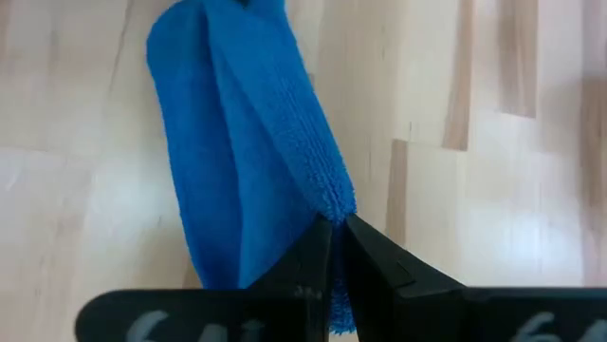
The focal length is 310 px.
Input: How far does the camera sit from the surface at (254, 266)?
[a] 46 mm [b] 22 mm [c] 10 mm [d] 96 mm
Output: d
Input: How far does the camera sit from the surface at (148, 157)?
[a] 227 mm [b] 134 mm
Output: b
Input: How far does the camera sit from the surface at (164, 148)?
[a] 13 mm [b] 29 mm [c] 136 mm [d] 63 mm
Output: c
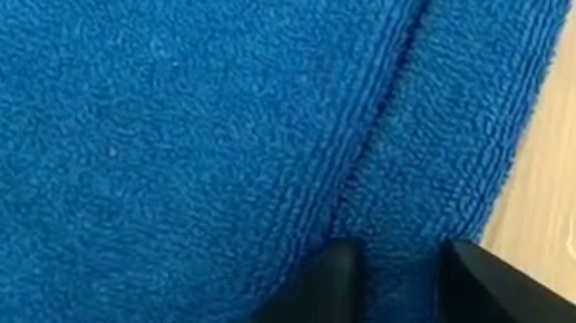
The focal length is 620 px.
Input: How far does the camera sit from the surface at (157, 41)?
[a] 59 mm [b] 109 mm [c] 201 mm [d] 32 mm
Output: b
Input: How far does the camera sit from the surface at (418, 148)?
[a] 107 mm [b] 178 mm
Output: a
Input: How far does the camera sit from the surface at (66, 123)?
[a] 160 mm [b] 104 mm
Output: b
